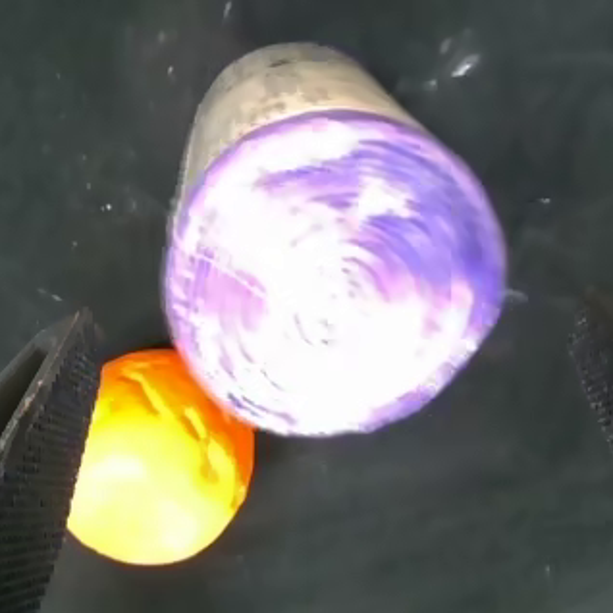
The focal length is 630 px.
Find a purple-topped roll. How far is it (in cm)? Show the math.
Location: (332, 263)
Edge pixels: (199, 378), (423, 131)
Span in pixels = sqrt((423 - 199)**2 + (378 - 131)**2) = 333 px
Real span ~ 5.8 cm
Distance from the camera = focal length * real span / span in pixels = 630 * 5.8 / 333 = 11.0 cm
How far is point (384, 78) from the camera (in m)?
0.20
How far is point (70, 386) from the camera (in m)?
0.11
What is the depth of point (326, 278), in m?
0.11
